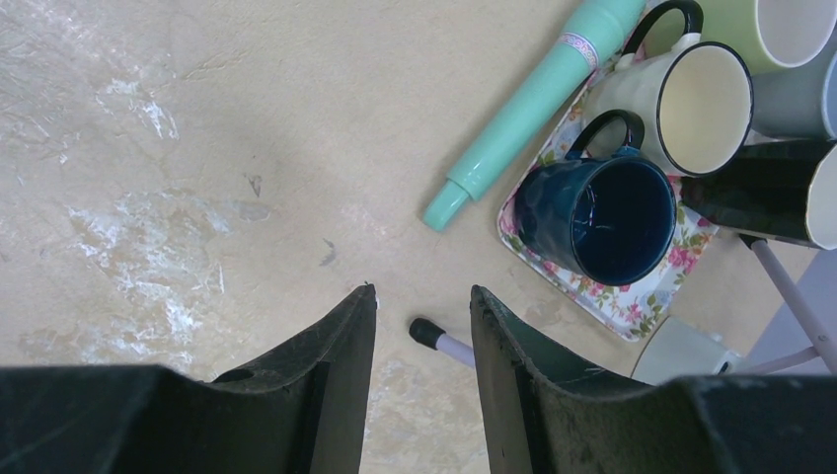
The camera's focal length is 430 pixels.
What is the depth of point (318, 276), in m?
0.317
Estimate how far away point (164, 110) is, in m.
0.265
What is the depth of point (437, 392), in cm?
37.1
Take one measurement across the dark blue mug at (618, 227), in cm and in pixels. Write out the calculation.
True size: about 10.0 cm
Edges: (564, 160), (653, 269)
Size in pixels = sqrt((653 - 564)^2 + (269 - 160)^2) = 141 px
